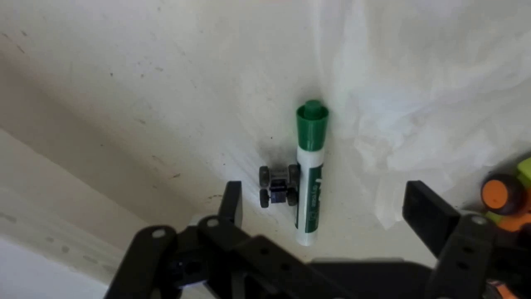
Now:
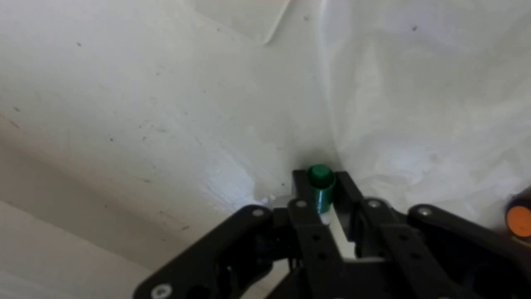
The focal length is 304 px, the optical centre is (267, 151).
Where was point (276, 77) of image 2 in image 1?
[271, 23]
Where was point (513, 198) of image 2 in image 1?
[490, 173]
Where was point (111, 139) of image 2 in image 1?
[111, 74]
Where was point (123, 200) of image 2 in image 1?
[118, 140]
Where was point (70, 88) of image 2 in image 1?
[75, 16]
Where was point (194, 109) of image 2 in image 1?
[192, 49]
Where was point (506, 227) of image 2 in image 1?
[481, 201]
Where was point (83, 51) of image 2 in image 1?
out of view
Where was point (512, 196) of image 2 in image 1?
[488, 169]
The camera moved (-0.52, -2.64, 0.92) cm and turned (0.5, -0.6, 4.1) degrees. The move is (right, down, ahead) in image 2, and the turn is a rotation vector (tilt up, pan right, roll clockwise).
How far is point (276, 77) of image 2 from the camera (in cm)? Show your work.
In image 1: (271, 23)
Lens distortion: small
Without the rotation = (271, 23) rotated by (-0.5, 0.6, -4.1) degrees = (265, 26)
Disparity in y = 26 - 77 = -51 px
Pixels from centre = 26 - 151 = -125 px
Depth = (focal length * move down - pixels from centre * move ahead) / disparity = (304 * (-2.64) - (-125) * 0.92) / (-51) = (-802.56 - (-115)) / (-51) = -687.56 / (-51) = 13.5 cm
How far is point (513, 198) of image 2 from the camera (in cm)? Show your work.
In image 1: (490, 173)
Lens distortion: small
Without the rotation = (490, 173) rotated by (-0.5, 0.6, -4.1) degrees = (496, 160)
Disparity in y = 160 - 198 = -38 px
Pixels from centre = 160 - 151 = 9 px
Depth = (focal length * move down - pixels from centre * move ahead) / disparity = (304 * (-2.64) - 9 * 0.92) / (-38) = (-802.56 - 8.28) / (-38) = -810.84 / (-38) = 21.3 cm
